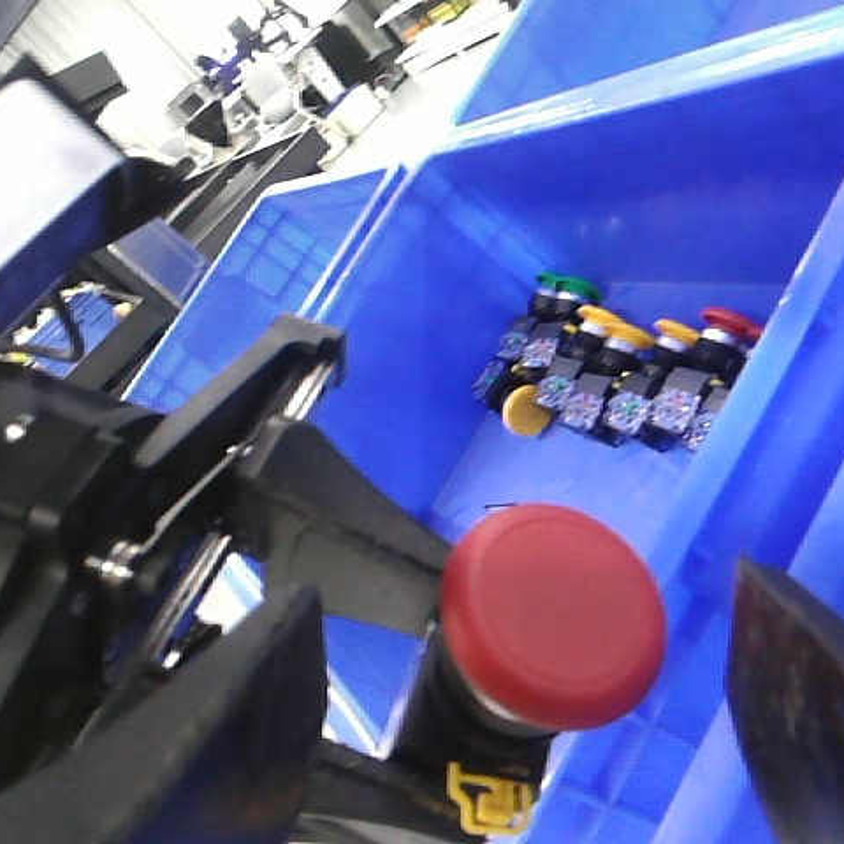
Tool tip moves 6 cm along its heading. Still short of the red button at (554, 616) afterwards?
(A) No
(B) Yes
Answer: (A)
